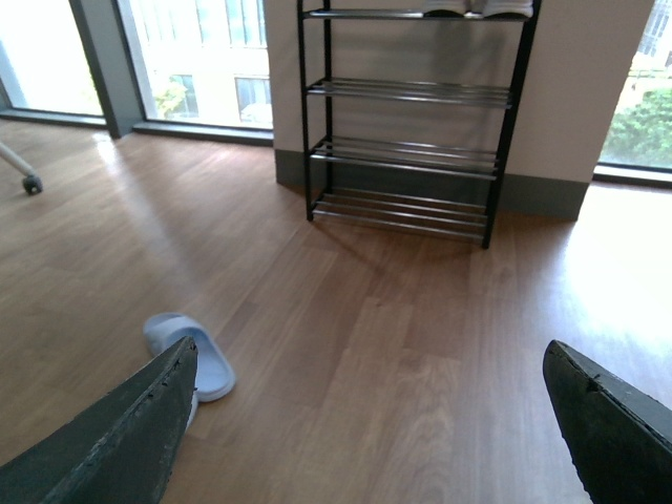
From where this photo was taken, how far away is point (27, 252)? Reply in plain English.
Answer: That's 110.2 cm.
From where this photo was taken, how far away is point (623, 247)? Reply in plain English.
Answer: That's 114.3 cm.
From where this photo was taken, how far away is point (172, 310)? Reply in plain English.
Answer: That's 91.4 cm.
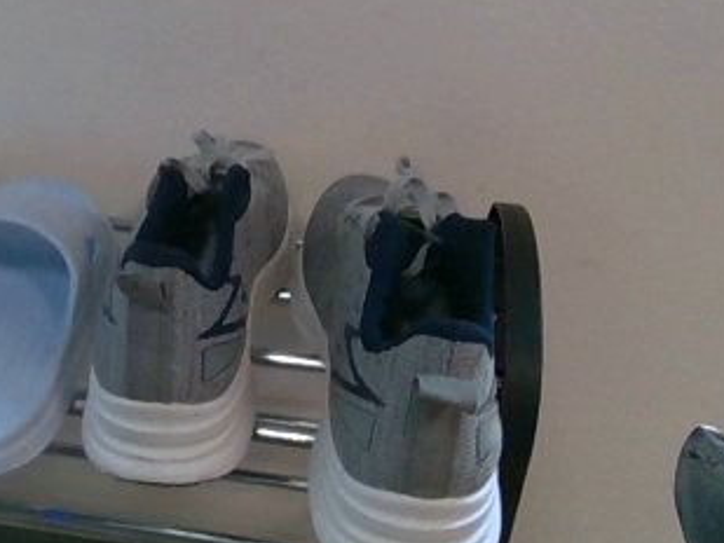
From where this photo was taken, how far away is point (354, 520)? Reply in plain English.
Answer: That's 39.8 cm.
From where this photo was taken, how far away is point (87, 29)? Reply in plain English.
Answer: That's 56.3 cm.
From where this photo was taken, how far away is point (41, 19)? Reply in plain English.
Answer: That's 56.0 cm.
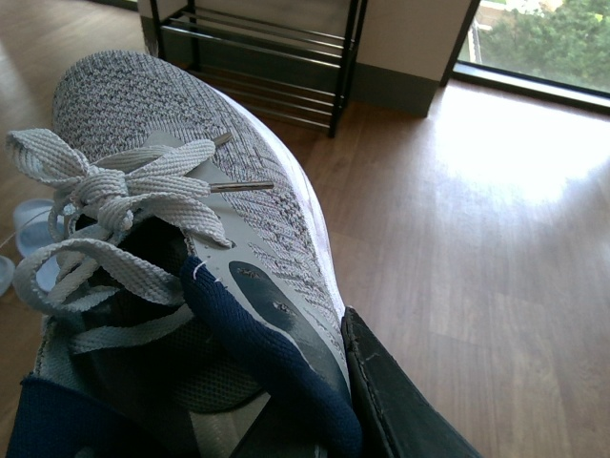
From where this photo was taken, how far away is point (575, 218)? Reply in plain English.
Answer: That's 94.8 cm.
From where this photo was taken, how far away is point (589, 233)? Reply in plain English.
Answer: That's 91.7 cm.
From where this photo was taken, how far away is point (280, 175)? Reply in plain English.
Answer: That's 12.7 cm.
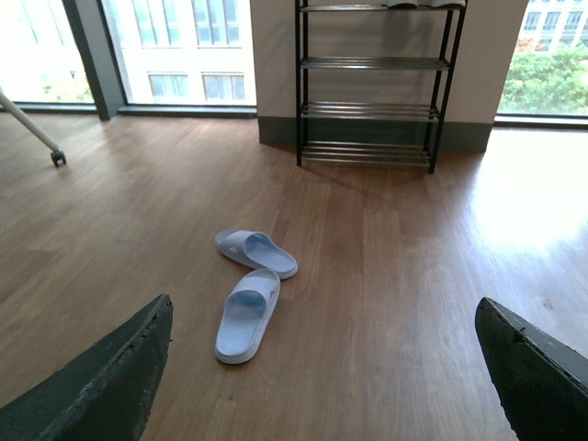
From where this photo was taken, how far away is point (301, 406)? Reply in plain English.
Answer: That's 60.1 cm.
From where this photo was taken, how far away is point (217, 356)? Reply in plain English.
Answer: That's 66.5 cm.
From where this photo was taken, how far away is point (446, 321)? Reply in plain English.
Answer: That's 74.1 cm.
